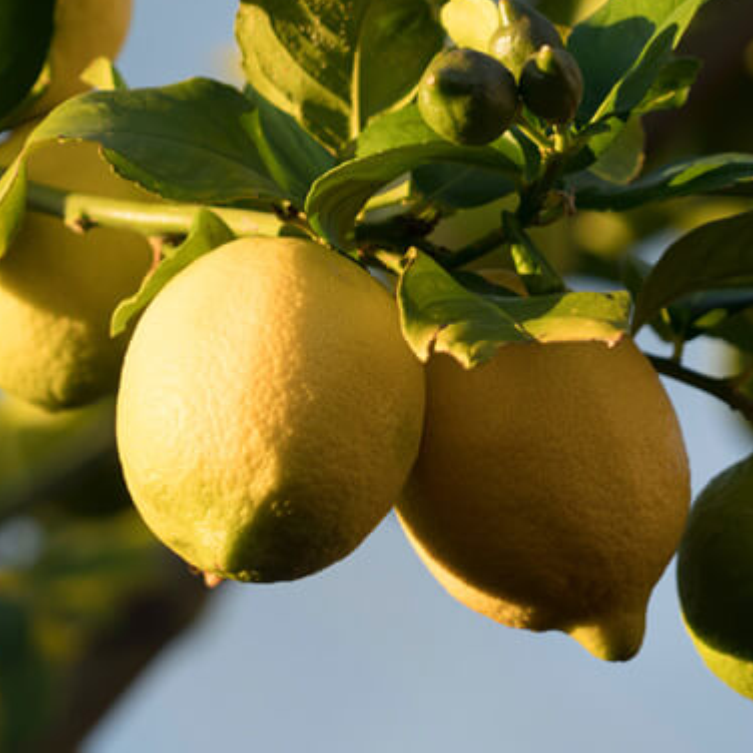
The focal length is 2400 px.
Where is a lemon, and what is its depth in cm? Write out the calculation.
Location: (269, 411)
Edges: (241, 579), (293, 239)
Apparent size = √((293 − 241)² + (579 − 239)²) = 344 px
Actual size ≈ 7.0 cm
Distance = focal length × actual size / apparent size = 2400 × 7.0 / 344 = 48.8 cm
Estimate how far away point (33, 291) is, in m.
0.582
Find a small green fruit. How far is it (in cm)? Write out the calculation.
Location: (467, 97)
Edges: (425, 75), (511, 121)
Apparent size = √((511 − 425)² + (121 − 75)²) = 98 px
Actual size ≈ 2.0 cm
Distance = focal length × actual size / apparent size = 2400 × 2.0 / 98 = 49.0 cm
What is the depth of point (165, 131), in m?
0.528
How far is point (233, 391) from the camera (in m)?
0.487
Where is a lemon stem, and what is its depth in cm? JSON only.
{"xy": [723, 395], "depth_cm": 57.2}
